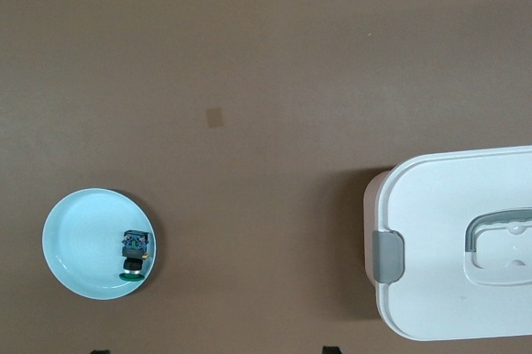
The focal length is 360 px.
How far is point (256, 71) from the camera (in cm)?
54.3
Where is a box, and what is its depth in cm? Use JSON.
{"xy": [431, 234], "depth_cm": 42.6}
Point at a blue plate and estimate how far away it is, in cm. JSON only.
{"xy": [78, 248], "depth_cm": 58.6}
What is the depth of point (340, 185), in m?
0.571
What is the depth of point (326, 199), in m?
0.575
